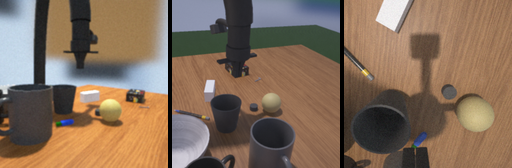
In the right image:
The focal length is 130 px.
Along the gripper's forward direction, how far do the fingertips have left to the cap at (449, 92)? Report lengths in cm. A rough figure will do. 12 cm
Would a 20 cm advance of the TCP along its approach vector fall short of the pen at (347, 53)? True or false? false
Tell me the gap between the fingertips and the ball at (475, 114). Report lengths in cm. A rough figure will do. 12 cm
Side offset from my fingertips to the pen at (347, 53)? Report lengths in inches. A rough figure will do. 4 in left
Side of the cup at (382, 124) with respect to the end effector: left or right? left
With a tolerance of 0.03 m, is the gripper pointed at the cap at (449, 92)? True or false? false
